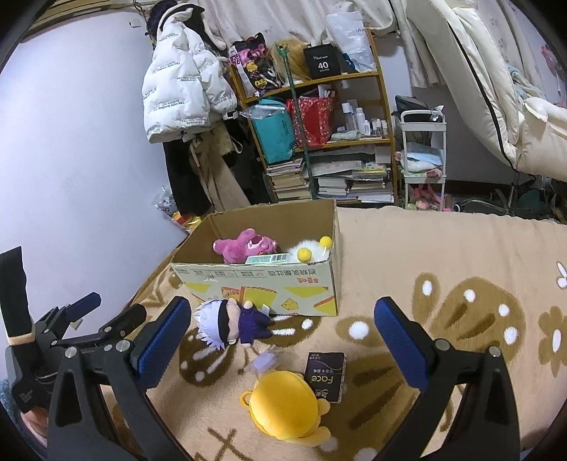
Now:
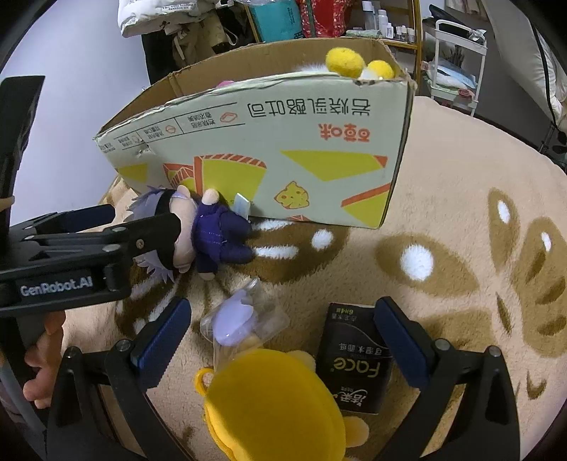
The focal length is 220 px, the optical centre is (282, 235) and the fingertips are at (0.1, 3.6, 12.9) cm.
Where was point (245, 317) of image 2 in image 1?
[269, 358]
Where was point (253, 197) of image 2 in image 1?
[270, 305]
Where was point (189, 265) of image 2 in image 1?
[235, 340]
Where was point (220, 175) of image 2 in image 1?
[254, 295]
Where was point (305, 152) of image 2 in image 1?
[293, 287]
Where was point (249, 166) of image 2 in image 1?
[268, 292]
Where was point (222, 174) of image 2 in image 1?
[255, 294]
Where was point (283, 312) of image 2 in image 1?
[287, 358]
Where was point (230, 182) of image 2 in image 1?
[259, 298]
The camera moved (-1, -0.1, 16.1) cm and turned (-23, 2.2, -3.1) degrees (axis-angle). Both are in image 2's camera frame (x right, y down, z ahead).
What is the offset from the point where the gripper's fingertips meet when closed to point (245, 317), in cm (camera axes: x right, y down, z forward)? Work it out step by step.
Match in image 1: (269, 358)
Lens distortion: too large to triangulate
Depth ≈ 10.8 cm
Right of the camera ≈ -1.9 cm
Down from the camera ≈ 4.3 cm
From the fingertips = (right, down, depth) - fingertips = (-1.9, 4.3, 10.8) - (0.1, 3.6, 12.9) = (-2.0, 0.7, -2.1) cm
Is that point where the fingertips would close? maybe
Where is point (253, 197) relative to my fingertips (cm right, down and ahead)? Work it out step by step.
Match in image 1: (270, 305)
Lens distortion: too large to triangulate
Depth ≈ 15.6 cm
Right of the camera = (x - centre x) · depth / focal length = (253 - 282) · 15.6 / 220 = -2.1 cm
Down from the camera = (y - centre y) · depth / focal length = (197 - 235) · 15.6 / 220 = -2.7 cm
From the fingertips = (right, down, depth) - fingertips = (-2.1, -2.7, 15.6) - (0.1, 3.6, 12.9) = (-2.2, -6.3, 2.7) cm
Is that point where the fingertips would close? no
